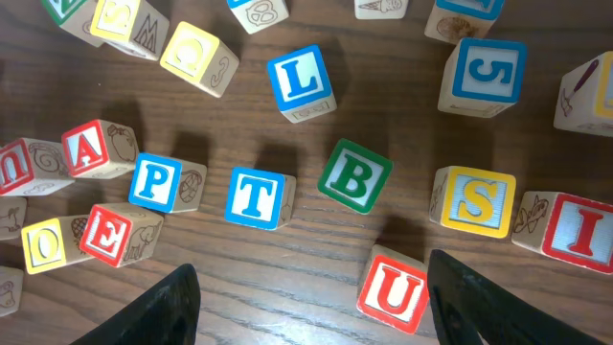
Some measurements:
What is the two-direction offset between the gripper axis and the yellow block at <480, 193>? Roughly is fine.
Shift it 84 millimeters to the right and 1 millimeter up.
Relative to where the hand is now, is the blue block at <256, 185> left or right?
Left, as far as I can tell.
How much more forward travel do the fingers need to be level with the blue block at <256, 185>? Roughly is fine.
The blue block at <256, 185>: 77 millimeters.
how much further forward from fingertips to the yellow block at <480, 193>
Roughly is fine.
58 millimeters ahead.
